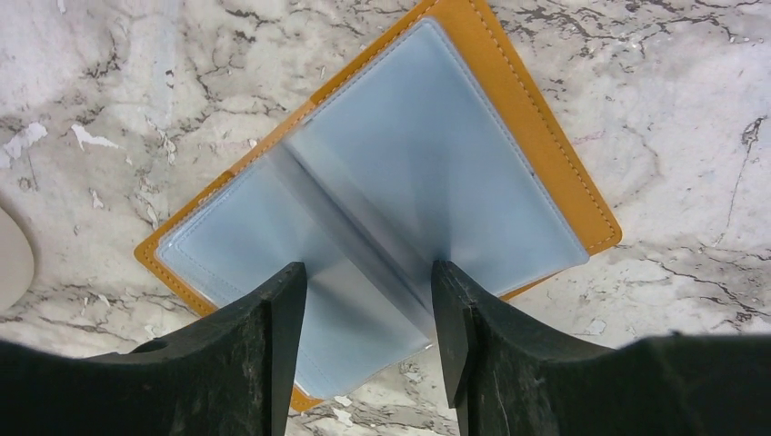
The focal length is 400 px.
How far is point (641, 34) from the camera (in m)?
0.116
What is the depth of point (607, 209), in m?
0.137
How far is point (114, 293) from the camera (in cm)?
17.7
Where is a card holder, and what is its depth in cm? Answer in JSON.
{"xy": [418, 168], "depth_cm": 13.6}
